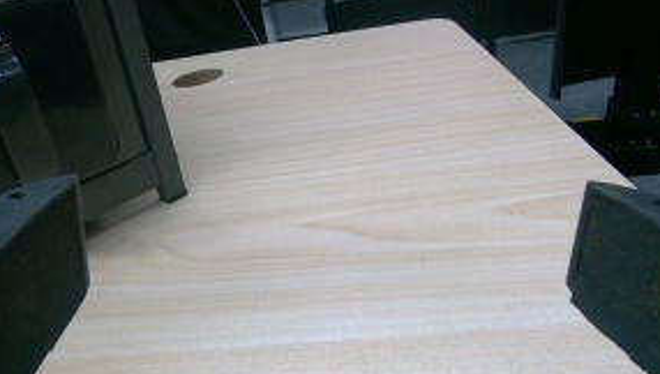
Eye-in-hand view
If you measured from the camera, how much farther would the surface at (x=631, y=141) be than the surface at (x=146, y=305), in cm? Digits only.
112.5
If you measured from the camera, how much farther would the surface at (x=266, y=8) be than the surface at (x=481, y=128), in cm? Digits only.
153.1
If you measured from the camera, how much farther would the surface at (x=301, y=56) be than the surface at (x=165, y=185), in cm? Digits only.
34.6
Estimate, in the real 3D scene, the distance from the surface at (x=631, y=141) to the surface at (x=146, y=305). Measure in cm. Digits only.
146.5
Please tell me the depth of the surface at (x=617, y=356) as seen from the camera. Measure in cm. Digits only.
24.4
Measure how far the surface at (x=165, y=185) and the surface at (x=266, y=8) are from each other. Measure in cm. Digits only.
175.5
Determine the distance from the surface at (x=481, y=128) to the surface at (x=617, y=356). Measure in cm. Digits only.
25.2
